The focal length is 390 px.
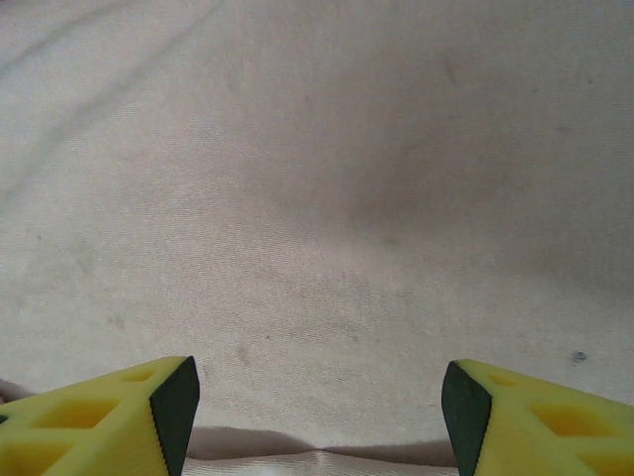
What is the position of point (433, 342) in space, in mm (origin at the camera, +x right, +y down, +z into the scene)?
(40, 35, 131)

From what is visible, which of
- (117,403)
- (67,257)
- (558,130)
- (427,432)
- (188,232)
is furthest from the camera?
(67,257)

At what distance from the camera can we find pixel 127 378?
79mm

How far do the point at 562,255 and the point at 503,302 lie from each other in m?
0.022

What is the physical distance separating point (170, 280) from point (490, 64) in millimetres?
143

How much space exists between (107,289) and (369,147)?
135mm

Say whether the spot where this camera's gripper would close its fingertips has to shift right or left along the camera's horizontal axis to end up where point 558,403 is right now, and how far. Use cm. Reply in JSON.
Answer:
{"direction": "right", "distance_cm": 4.3}

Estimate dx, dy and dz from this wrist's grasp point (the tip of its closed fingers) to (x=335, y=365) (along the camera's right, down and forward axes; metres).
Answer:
(0.006, 0.014, 0.050)

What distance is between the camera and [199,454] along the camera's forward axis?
17.2 centimetres

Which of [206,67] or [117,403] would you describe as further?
[206,67]

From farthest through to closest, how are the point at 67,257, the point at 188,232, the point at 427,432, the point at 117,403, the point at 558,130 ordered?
the point at 67,257 > the point at 188,232 > the point at 427,432 > the point at 558,130 > the point at 117,403

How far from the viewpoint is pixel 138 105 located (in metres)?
0.162

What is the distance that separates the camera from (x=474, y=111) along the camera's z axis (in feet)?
0.391

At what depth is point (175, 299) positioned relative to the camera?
0.545 feet

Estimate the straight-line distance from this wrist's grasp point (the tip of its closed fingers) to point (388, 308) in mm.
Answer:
49

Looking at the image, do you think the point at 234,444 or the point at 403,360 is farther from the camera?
the point at 234,444

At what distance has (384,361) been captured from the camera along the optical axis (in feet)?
0.452

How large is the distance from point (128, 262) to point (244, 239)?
0.061 metres

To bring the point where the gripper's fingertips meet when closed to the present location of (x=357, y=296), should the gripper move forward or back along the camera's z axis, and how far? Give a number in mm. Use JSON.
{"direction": "forward", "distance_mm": 45}

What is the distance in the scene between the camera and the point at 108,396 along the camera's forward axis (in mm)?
71

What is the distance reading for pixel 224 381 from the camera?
162mm

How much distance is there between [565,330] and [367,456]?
8.2 centimetres

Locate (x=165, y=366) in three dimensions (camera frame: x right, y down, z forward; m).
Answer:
(-0.032, 0.028, 0.083)

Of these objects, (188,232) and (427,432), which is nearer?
(427,432)

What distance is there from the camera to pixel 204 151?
0.153 meters

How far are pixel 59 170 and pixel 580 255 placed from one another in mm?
213

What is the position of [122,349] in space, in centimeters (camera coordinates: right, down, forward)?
(-9.0, 5.2, 18.0)
